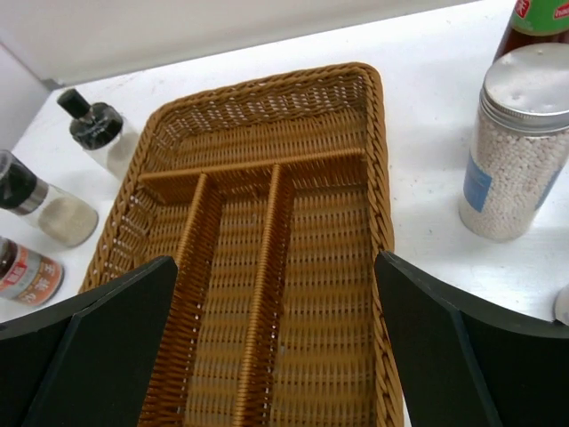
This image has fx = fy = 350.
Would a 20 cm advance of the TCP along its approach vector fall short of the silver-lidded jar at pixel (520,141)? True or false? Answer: False.
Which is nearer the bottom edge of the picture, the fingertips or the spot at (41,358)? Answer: The spot at (41,358).
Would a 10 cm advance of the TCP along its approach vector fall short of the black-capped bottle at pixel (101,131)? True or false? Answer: True.
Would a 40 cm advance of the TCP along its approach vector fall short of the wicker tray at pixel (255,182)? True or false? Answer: False.
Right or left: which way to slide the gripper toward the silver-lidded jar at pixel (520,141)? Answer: Right.
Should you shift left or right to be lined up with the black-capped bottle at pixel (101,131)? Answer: Left.
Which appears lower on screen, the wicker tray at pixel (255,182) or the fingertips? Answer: The fingertips.
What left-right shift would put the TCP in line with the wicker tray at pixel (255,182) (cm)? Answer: 2.6 cm left.
